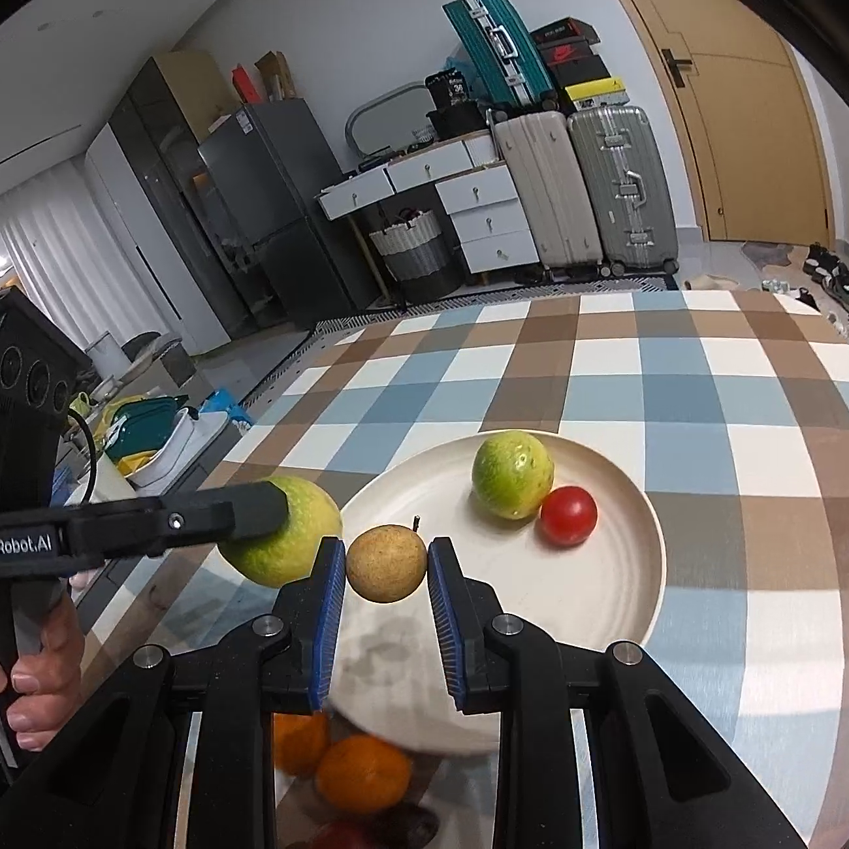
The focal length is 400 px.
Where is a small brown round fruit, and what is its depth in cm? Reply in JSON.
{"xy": [387, 563], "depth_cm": 11.8}
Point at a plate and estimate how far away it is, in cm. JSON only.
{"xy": [637, 575], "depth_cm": 16.3}
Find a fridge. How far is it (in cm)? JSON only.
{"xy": [262, 223], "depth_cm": 202.5}
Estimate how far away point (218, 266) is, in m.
2.675
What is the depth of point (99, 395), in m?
1.229
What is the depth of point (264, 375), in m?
2.147
